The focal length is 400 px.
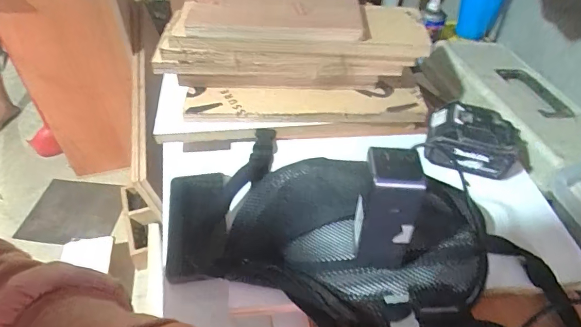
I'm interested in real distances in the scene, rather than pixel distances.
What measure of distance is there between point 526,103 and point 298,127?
0.40 metres

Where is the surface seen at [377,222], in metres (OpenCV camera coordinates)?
(0.085, 0.057, 0.396)

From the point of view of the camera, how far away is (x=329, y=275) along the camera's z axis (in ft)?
1.42

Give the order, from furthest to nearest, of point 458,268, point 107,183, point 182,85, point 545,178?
point 107,183 → point 182,85 → point 545,178 → point 458,268

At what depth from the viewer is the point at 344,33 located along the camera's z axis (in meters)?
0.60

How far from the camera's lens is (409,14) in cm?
64.1

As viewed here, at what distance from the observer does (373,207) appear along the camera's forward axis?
382mm

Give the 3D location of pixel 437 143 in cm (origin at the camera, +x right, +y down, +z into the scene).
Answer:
(19.5, -2.6, 53.6)

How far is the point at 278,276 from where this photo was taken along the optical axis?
0.41 meters

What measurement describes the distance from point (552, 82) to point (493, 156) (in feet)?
1.21

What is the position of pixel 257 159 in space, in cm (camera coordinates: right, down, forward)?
(-4.5, -0.5, 56.0)

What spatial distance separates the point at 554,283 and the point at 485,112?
23.4cm

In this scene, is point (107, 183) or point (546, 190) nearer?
point (546, 190)

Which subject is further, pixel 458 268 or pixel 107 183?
pixel 107 183

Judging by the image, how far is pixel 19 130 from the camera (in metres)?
2.28

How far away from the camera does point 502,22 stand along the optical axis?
0.90 meters

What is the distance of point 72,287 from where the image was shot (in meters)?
0.24

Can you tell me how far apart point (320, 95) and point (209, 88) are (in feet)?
0.60

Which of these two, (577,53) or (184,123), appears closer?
(184,123)

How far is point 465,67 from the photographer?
749mm

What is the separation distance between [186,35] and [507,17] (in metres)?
0.71

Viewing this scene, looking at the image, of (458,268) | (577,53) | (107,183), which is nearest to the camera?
(458,268)

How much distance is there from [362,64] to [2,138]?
2.37m
